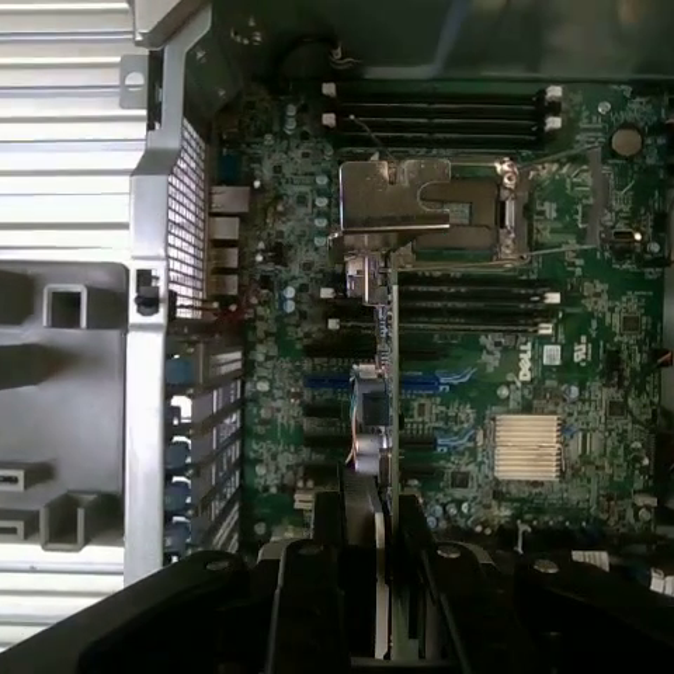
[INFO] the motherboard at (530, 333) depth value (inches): 15
